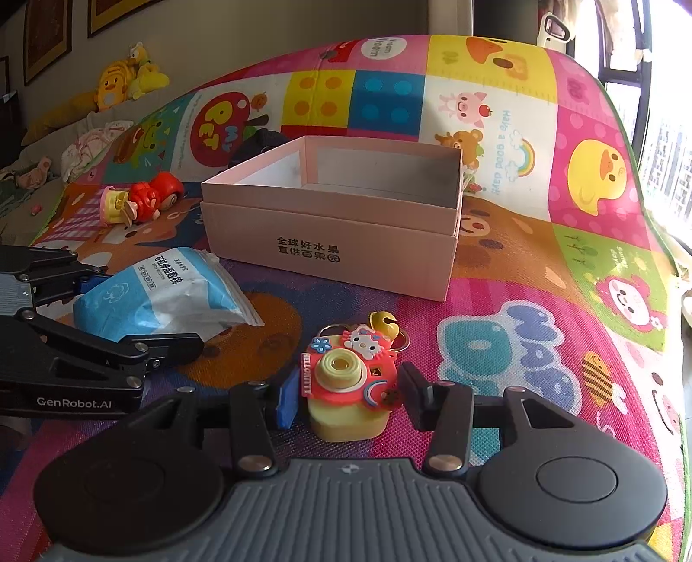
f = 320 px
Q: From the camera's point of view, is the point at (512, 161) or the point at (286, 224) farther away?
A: The point at (512, 161) is further away.
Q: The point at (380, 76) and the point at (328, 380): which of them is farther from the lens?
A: I think the point at (380, 76).
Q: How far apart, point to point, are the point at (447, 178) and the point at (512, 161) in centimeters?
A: My estimate is 13.3 cm.
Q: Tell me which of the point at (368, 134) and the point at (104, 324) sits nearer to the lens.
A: The point at (104, 324).
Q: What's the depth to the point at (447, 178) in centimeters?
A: 34.2 cm, roughly.
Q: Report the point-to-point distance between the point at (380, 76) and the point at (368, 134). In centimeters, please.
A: ~9.4 cm
